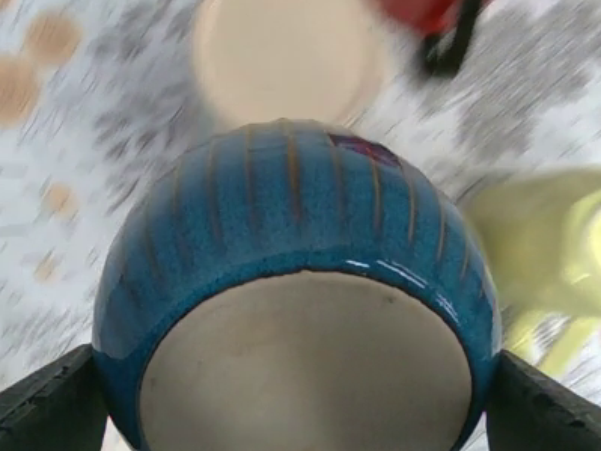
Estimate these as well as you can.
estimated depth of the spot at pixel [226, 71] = 24.5 cm
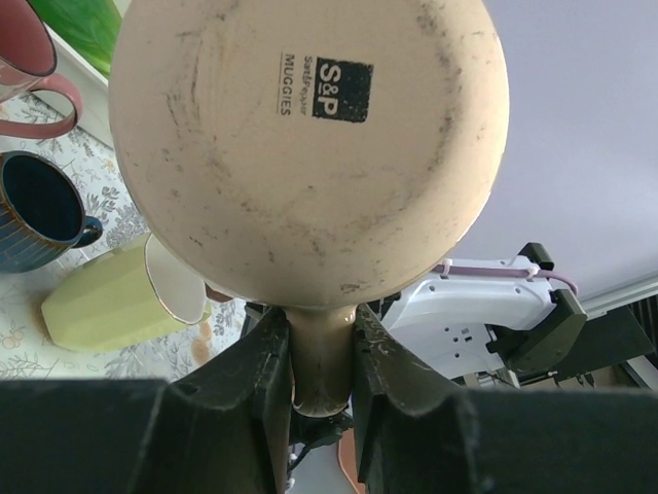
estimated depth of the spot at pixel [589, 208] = 80.1 cm
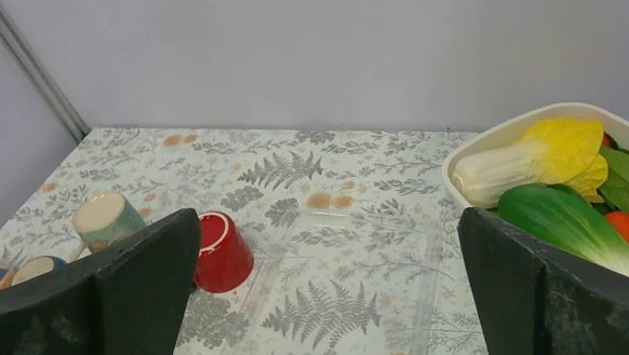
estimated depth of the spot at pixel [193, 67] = 87.6 cm
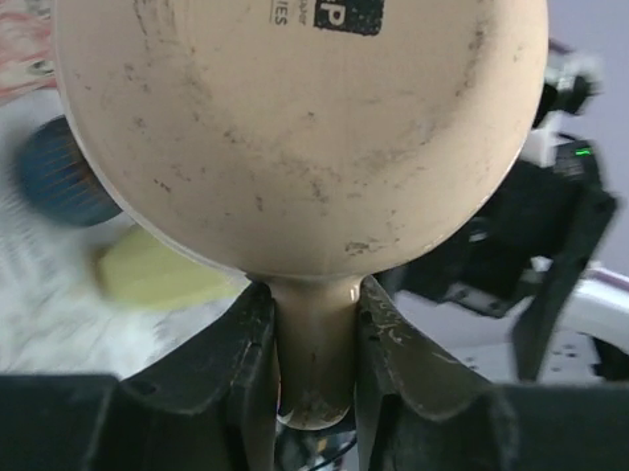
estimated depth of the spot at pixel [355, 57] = 8.0 cm
